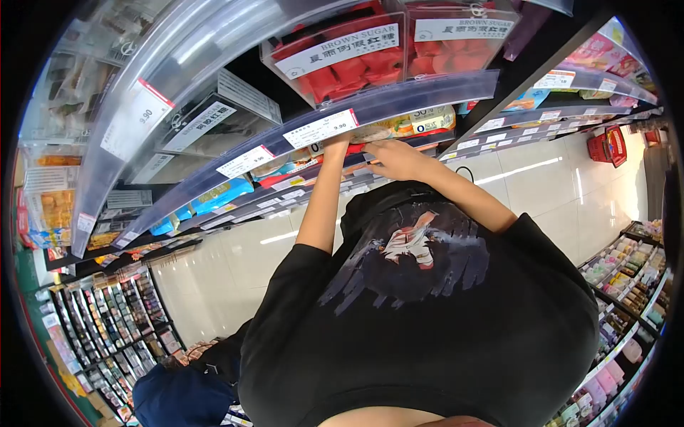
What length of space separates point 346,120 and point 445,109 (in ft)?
0.811

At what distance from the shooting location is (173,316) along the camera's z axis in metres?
2.031

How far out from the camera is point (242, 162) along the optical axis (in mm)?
300

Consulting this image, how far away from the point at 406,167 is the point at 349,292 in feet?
0.868

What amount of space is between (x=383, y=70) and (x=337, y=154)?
0.225 m

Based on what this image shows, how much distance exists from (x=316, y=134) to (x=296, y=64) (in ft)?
0.446

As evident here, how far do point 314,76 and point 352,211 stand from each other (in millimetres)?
377

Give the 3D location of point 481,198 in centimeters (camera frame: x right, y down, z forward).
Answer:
(25.1, -3.3, 34.3)

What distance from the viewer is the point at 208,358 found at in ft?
2.208

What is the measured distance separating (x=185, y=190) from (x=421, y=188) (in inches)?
18.41

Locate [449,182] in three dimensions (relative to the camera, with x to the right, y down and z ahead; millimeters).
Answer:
(192, -63, 367)

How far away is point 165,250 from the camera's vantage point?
4.174ft

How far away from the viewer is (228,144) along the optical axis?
25.3cm

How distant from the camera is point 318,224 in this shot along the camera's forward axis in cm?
41.8

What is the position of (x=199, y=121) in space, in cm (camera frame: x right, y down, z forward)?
(-14.2, -9.3, 16.5)

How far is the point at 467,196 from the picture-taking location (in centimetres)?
35.2

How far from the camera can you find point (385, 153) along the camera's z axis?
1.375ft

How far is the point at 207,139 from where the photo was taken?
22.0 centimetres
